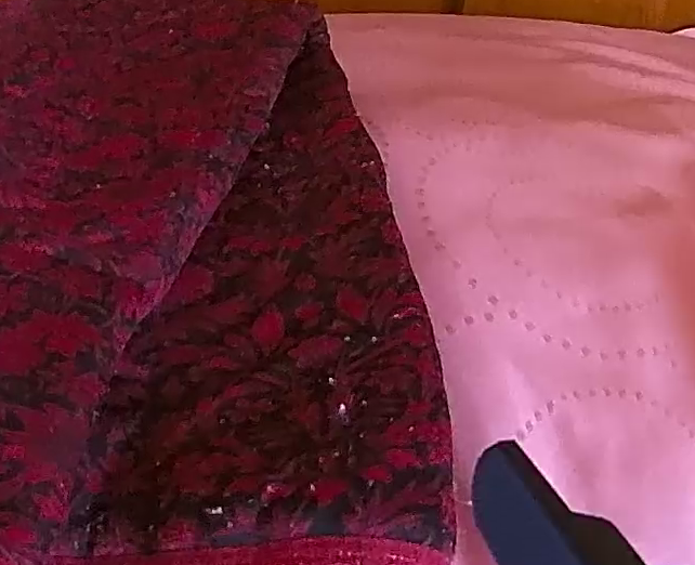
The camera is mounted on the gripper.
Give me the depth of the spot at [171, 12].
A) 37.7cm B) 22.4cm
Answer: A)
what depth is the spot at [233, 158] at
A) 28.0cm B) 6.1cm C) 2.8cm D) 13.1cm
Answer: A)
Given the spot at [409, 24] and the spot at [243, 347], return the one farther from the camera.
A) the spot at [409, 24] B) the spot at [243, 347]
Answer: A)
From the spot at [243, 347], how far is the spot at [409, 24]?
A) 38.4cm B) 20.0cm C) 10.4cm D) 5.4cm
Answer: A)
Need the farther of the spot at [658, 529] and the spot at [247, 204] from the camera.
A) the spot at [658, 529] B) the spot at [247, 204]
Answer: B)
